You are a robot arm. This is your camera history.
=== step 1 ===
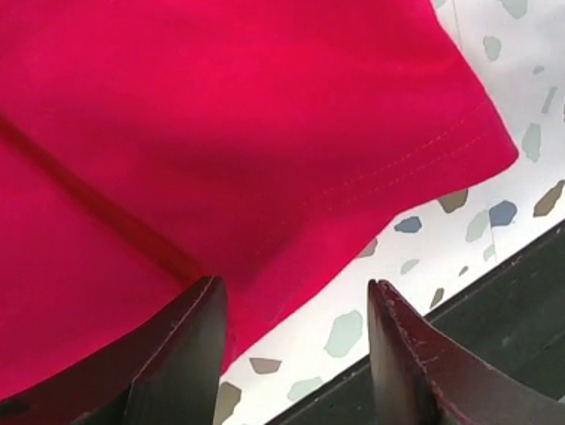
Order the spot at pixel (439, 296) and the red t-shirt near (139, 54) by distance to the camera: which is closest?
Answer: The red t-shirt near (139, 54)
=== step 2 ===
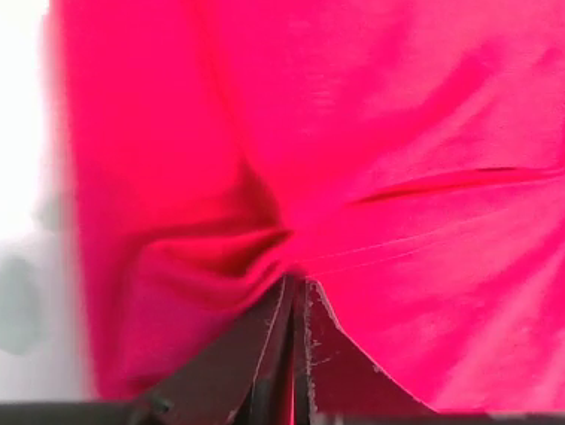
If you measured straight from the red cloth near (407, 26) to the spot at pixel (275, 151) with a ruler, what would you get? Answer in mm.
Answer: Approx. 49 mm
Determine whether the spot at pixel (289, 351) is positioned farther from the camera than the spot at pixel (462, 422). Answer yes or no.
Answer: Yes
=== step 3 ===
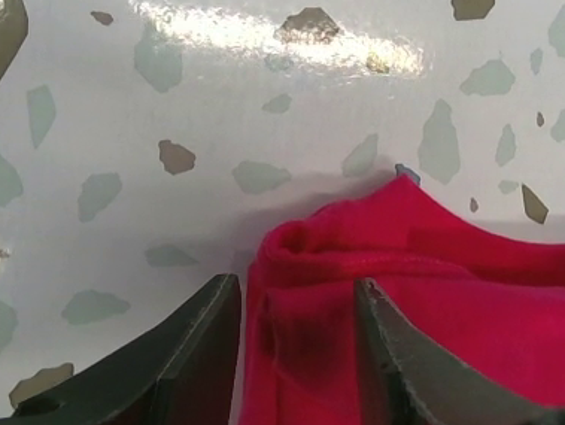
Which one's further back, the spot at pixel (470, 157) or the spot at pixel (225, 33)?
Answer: The spot at pixel (470, 157)
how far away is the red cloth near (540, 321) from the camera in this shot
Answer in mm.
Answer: Approx. 165 mm
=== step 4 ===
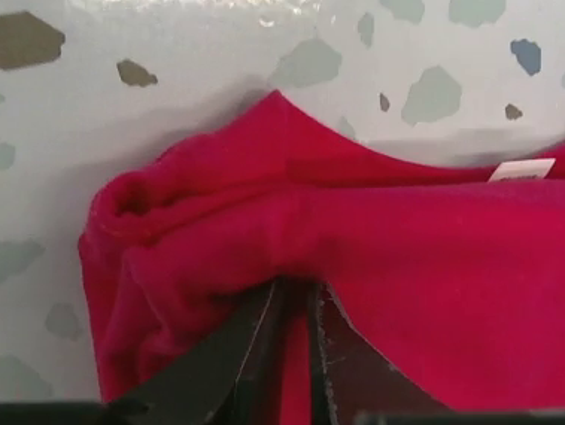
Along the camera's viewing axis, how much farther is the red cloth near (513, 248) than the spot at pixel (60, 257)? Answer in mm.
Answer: Approx. 31 mm
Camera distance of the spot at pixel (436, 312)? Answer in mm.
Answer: Approx. 165 mm
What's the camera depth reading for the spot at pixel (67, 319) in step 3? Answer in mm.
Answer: Approx. 166 mm
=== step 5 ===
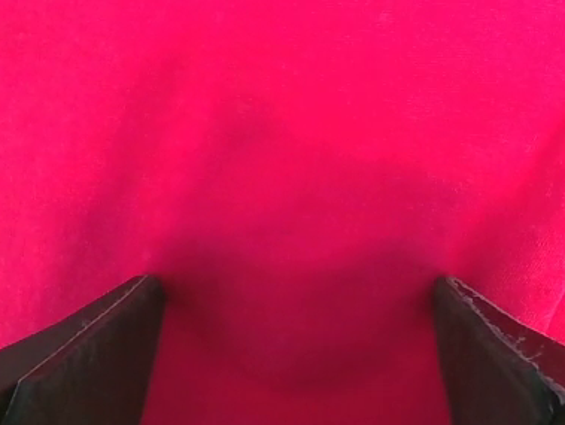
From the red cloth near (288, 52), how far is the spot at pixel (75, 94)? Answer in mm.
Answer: Approx. 53 mm
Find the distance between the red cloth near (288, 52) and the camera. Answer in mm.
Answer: Approx. 139 mm
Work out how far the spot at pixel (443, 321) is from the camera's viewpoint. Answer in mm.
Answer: Approx. 133 mm
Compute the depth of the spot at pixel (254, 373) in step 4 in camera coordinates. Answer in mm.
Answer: Approx. 89 mm
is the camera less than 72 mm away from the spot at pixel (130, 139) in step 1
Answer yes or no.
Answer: No
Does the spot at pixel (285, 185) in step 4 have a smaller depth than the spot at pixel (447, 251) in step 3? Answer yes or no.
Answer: Yes
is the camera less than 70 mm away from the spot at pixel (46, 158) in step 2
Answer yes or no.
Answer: No
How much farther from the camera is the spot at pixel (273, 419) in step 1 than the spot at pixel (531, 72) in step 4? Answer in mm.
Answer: 44 mm
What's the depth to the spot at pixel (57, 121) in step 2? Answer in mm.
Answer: Approx. 119 mm
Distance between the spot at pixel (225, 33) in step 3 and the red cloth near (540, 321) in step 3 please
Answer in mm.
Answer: Approx. 122 mm
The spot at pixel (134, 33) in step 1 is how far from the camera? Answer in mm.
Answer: Approx. 134 mm
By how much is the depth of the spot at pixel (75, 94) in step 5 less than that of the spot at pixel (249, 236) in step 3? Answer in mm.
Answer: 31 mm
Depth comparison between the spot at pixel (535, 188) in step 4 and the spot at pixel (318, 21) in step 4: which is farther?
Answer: The spot at pixel (535, 188) in step 4
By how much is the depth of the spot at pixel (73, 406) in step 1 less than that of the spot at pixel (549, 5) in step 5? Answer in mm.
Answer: 59 mm
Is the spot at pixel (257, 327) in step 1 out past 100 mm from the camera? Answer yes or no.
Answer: Yes
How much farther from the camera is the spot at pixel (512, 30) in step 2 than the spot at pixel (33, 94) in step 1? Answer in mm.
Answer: 33 mm
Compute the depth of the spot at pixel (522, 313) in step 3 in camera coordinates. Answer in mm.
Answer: Approx. 165 mm
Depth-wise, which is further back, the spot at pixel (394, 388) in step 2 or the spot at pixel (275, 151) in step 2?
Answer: The spot at pixel (275, 151) in step 2
